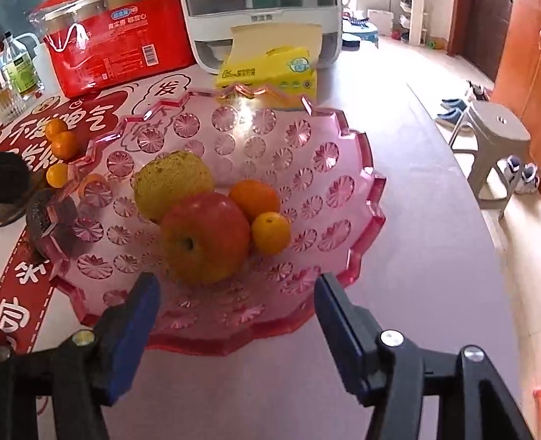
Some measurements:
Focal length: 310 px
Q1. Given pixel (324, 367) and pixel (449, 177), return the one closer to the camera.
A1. Pixel (324, 367)

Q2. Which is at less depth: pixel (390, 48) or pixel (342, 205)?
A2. Pixel (342, 205)

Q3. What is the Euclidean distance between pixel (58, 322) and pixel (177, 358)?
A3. 125 mm

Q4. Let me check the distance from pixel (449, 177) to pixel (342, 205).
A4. 174 mm

